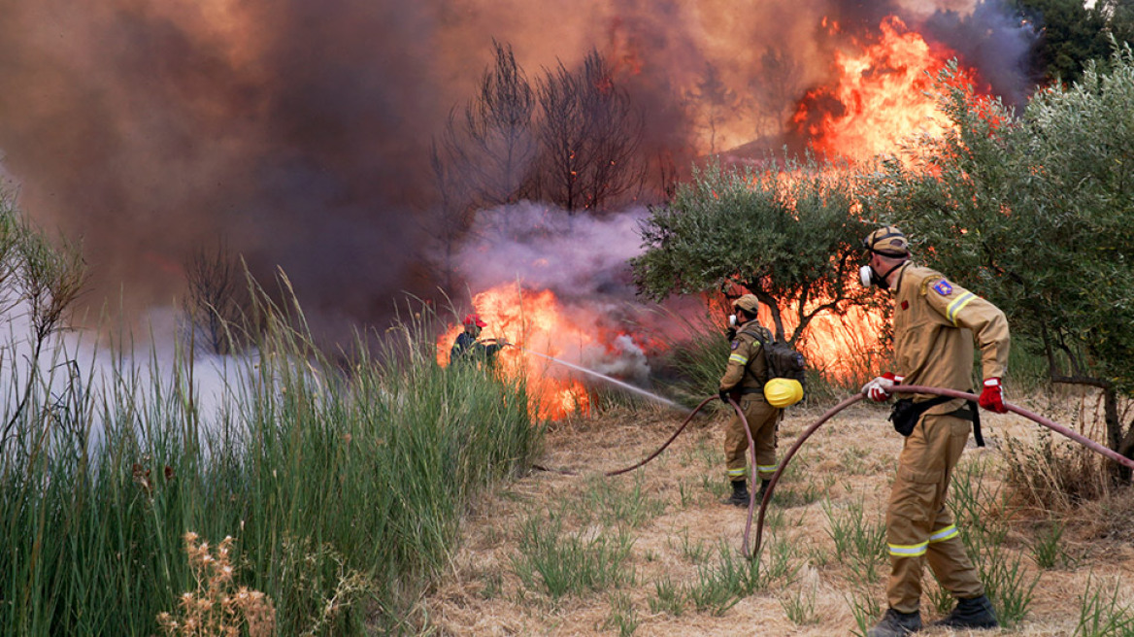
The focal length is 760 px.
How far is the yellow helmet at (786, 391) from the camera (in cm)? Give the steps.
Endpoints: (763, 392), (803, 392)
True size ≈ 33.2 cm
Size in pixels = 803 - 763 = 40 px
Distance = focal length × true size / size in pixels = 760 × 33.2 / 40 = 630.8 cm
